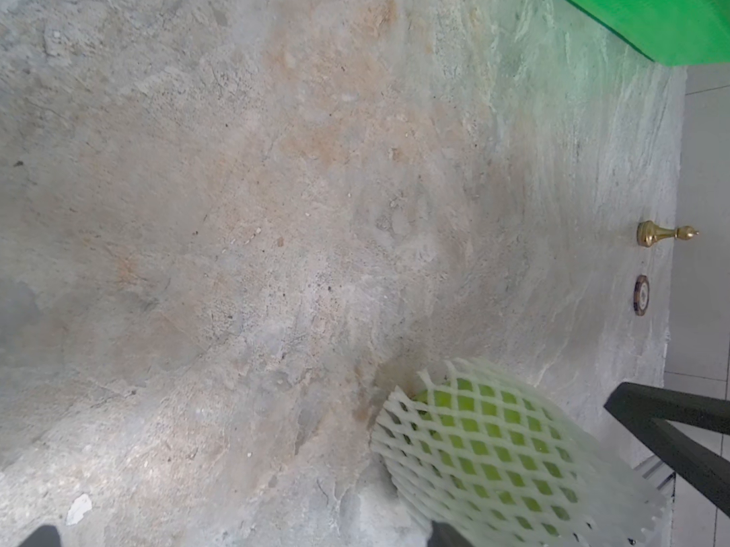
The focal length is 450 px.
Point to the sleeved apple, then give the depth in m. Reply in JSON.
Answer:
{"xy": [494, 452], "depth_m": 0.221}

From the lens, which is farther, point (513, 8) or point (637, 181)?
point (637, 181)

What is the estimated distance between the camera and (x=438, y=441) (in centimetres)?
22.9

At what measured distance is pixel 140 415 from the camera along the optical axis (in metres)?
0.134

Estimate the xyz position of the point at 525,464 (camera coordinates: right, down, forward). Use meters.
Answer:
(0.067, 0.080, 0.223)

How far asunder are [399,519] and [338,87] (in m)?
0.207

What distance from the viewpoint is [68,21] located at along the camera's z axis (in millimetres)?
112

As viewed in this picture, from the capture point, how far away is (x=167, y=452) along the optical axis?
0.142 m

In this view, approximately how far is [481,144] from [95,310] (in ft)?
0.786

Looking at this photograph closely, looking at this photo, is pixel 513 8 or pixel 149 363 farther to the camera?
pixel 513 8

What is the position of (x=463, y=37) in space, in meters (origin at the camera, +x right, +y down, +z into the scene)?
(0.050, -0.121, 0.272)

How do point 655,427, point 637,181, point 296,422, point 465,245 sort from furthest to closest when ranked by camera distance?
point 637,181 > point 465,245 > point 655,427 > point 296,422

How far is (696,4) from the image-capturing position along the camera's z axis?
34.7 cm

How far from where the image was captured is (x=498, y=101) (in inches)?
12.07

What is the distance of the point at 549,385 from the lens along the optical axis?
39.0 cm

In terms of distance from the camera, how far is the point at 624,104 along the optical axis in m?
0.479

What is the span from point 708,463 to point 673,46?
33.4cm

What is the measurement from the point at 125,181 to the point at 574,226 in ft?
1.190
